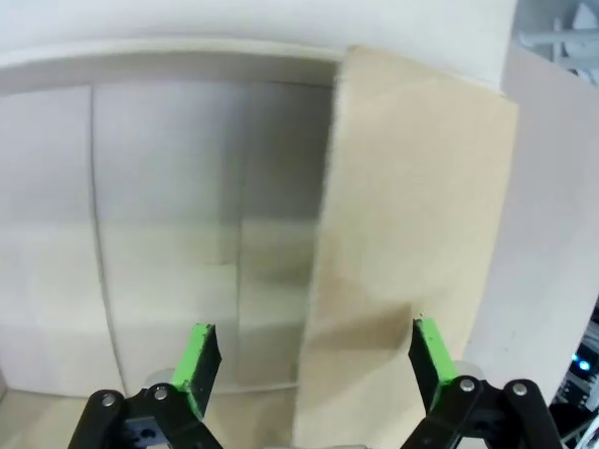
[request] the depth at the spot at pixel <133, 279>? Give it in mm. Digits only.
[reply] 240
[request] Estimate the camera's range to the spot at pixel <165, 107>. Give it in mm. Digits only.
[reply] 213
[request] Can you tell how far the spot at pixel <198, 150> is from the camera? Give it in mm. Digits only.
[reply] 224
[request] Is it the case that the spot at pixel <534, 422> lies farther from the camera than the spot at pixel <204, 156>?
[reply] no
